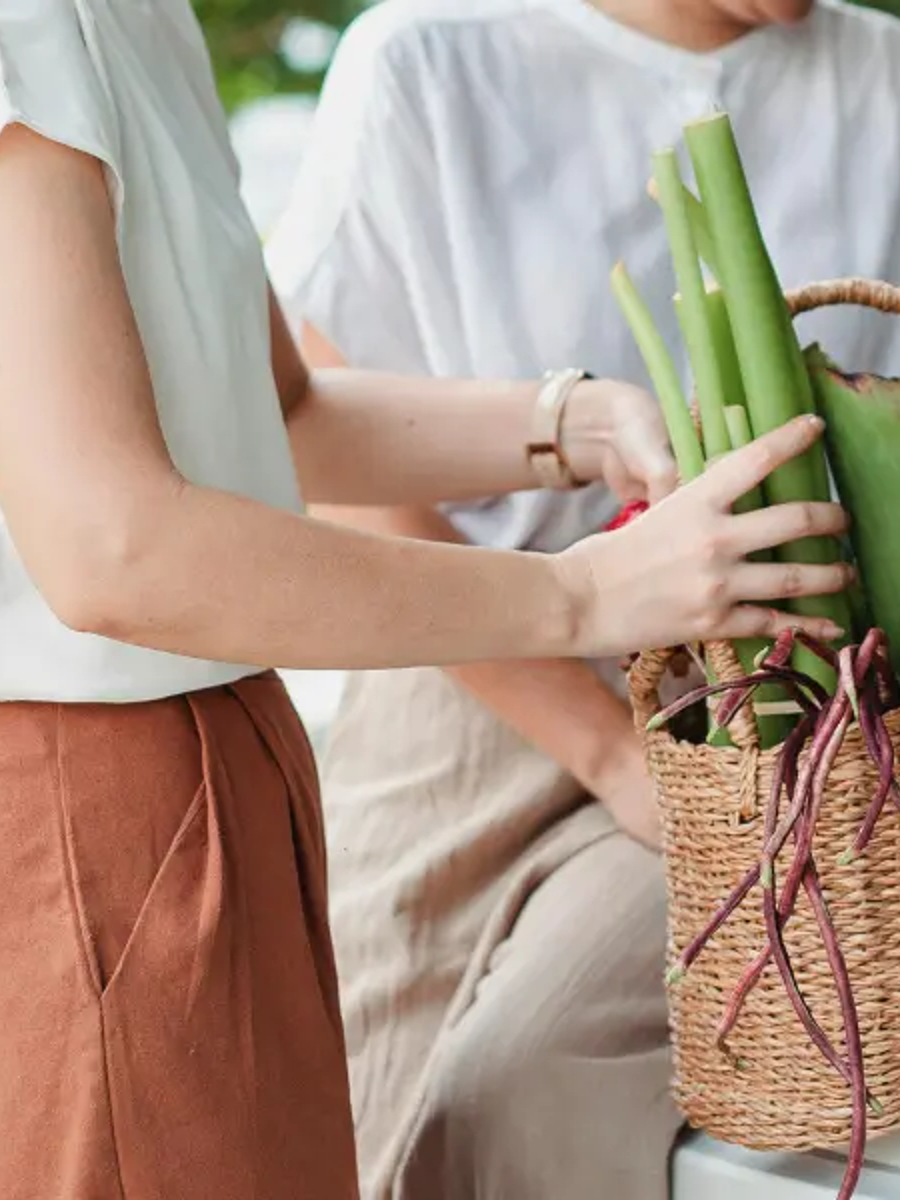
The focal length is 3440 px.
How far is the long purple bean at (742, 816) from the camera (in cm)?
179.0
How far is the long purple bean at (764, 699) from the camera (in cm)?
185.5
